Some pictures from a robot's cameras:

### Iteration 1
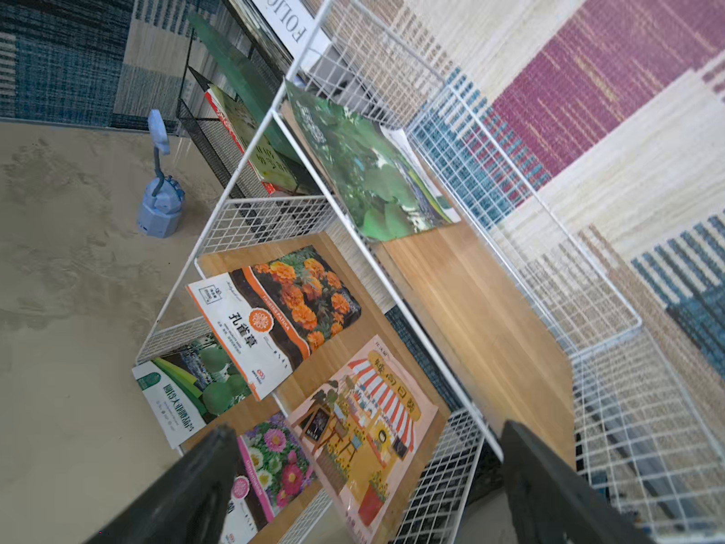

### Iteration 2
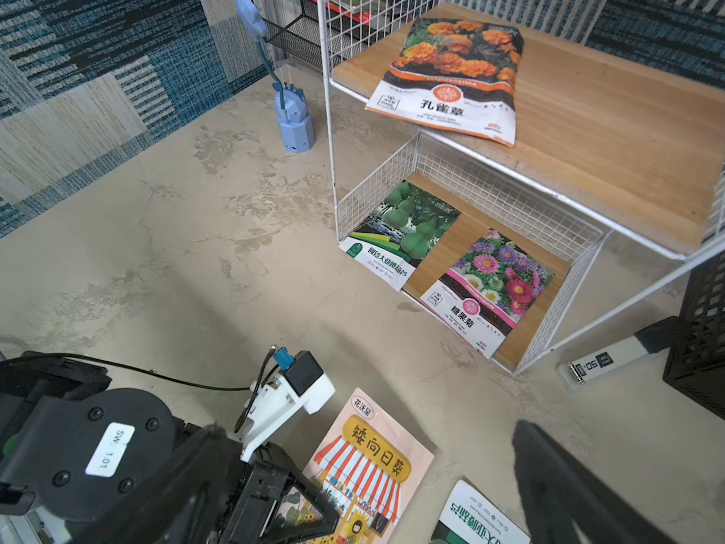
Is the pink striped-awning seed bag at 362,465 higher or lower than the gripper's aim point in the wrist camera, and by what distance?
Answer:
In the eye-in-hand camera, the up/down gap between the gripper's aim and the pink striped-awning seed bag at 362,465 is 22.9 cm down.
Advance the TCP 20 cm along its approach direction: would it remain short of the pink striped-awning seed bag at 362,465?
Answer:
no

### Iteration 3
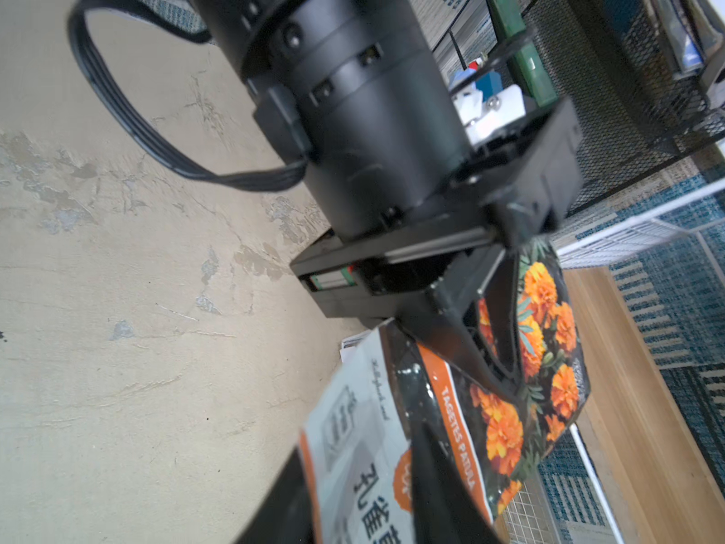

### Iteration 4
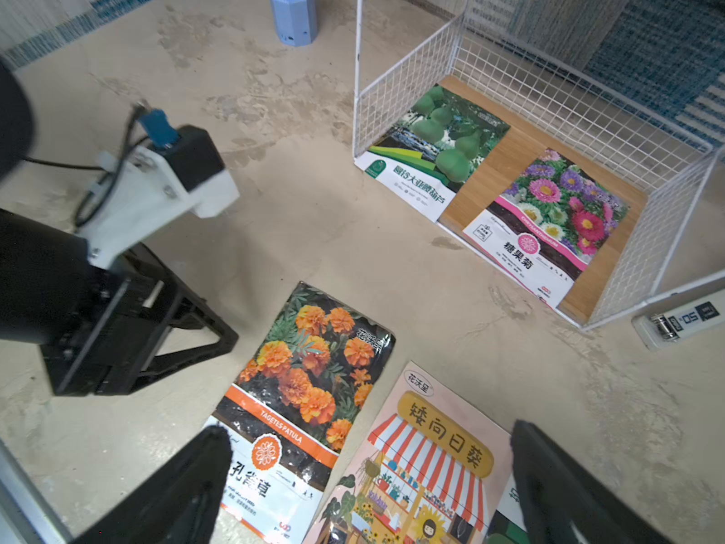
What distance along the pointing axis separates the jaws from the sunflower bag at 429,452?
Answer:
Moving straight along its axis, the tool tip reaches the level of the sunflower bag at 429,452 after 10.5 cm.
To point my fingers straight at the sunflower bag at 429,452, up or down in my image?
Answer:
To be aimed dead at the sunflower bag at 429,452, I should move in my camera view down.

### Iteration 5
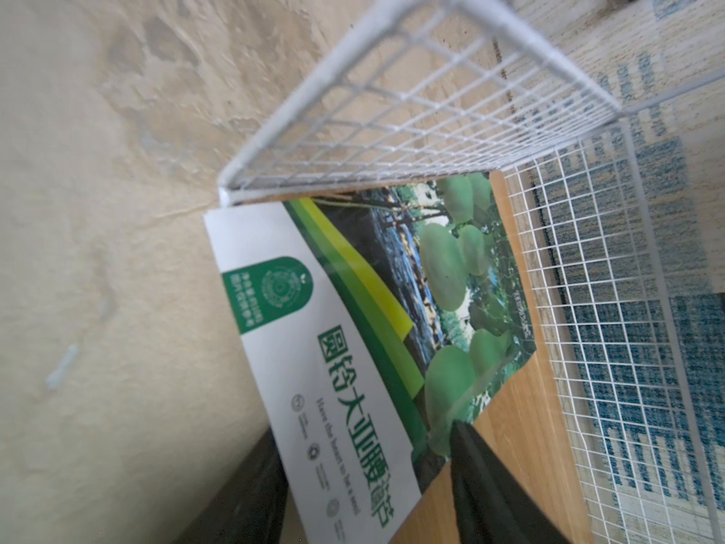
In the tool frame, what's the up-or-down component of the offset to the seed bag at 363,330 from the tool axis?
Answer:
Viewed through the wrist-mounted camera, the seed bag at 363,330 is displaced vertically from the gripper's boresight by 2.2 cm up.

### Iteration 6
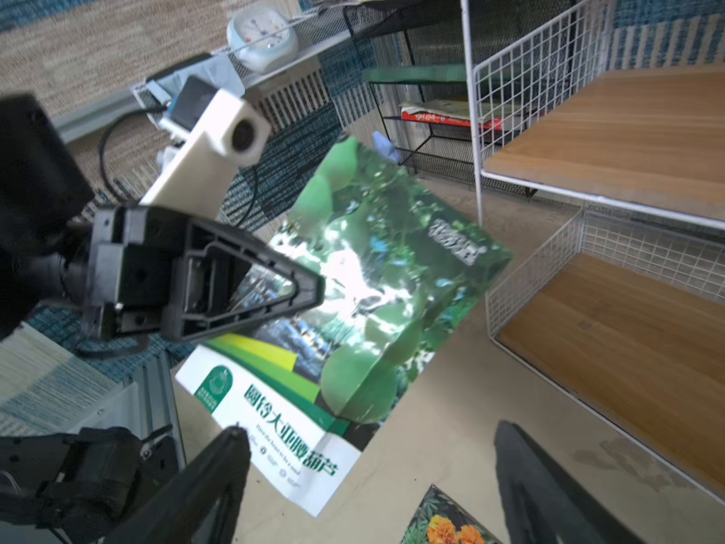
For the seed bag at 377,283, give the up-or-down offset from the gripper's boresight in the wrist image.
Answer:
The vertical component of the seed bag at 377,283's offset from the gripper axis, in the wrist image, is 1.0 cm up.
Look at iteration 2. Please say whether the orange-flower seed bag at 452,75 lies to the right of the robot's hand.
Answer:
yes
